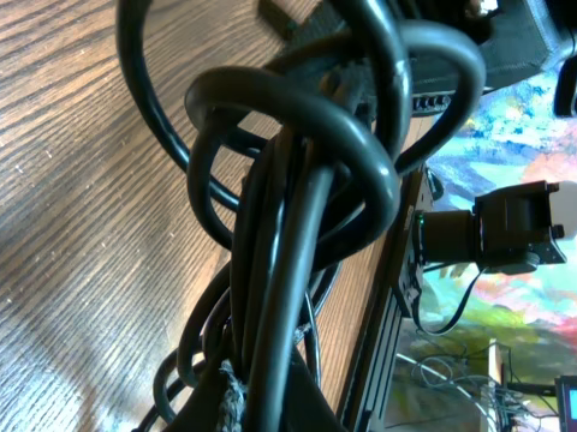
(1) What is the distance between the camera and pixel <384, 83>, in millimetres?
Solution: Around 67 millimetres.
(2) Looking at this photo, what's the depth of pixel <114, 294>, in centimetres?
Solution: Around 16.7 centimetres.
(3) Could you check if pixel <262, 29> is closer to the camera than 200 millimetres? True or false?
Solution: False.
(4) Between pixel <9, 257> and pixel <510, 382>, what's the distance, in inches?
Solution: Around 71.8 inches.
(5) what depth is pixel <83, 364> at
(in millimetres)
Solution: Around 153 millimetres.
